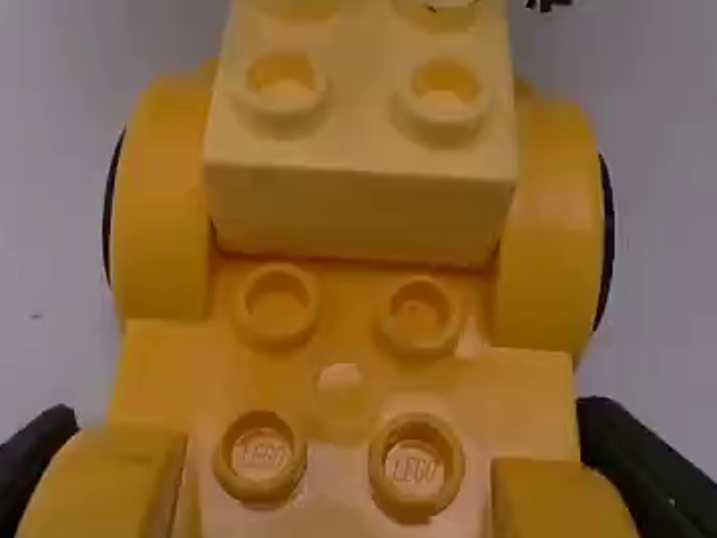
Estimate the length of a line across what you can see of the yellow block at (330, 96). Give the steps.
Actual size ~ 3.2 cm
Edge pixels: (213, 92), (513, 104)
Size in pixels = sqrt((513 - 213)**2 + (104 - 92)**2) = 300 px
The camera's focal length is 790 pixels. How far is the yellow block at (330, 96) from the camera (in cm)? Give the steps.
Distance = focal length * actual size / size in pixels = 790 * 3.2 / 300 = 8.4 cm
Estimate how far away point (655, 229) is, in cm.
12.2
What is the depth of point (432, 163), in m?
0.079
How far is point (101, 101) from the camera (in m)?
0.134
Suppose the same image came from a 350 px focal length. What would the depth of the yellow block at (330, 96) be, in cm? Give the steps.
Distance = focal length * actual size / size in pixels = 350 * 3.2 / 300 = 3.7 cm
